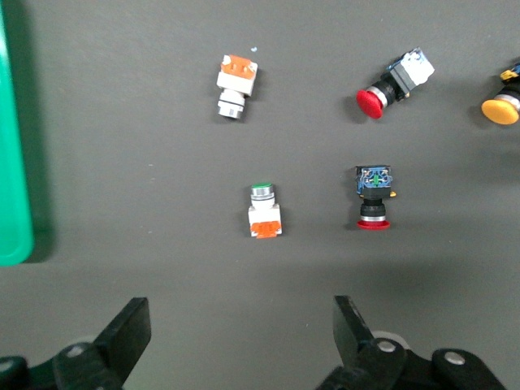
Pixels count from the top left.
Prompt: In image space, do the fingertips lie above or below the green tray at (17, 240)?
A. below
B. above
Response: A. below

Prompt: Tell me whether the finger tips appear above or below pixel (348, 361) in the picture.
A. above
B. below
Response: A. above

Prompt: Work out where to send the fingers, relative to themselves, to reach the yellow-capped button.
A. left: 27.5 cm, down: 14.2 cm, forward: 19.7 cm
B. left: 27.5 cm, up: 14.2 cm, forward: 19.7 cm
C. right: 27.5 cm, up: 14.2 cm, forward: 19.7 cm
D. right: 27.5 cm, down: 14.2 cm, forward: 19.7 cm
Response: C. right: 27.5 cm, up: 14.2 cm, forward: 19.7 cm

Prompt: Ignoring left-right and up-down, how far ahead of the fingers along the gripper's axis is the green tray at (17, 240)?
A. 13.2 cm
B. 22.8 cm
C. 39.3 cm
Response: B. 22.8 cm

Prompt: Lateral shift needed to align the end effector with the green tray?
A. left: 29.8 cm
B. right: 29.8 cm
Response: A. left: 29.8 cm

